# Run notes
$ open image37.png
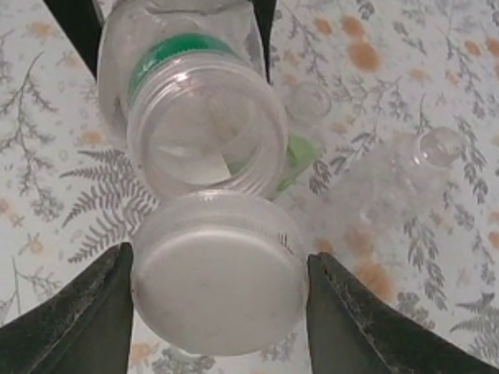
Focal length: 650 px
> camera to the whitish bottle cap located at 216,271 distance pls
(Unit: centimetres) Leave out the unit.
13.6
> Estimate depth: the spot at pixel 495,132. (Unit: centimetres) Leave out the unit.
73.2
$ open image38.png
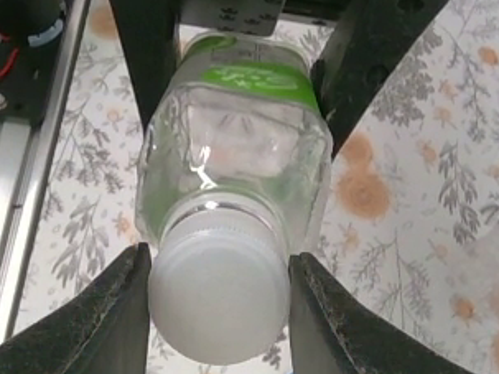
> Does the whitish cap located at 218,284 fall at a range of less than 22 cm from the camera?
yes
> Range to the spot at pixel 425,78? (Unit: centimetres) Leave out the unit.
61.2
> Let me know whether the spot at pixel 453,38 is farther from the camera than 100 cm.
no
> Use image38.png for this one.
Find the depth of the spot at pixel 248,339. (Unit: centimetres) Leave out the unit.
14.5
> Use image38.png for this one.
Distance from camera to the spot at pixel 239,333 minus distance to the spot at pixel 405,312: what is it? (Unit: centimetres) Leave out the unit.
-36.3
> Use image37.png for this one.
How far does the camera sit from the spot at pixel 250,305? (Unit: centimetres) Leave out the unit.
14.1
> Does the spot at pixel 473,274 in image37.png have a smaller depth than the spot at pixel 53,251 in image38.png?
no
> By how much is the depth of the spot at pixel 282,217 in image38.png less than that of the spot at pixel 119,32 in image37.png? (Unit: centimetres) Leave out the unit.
4.3
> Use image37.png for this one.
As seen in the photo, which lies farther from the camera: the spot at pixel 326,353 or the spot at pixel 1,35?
spot at pixel 1,35
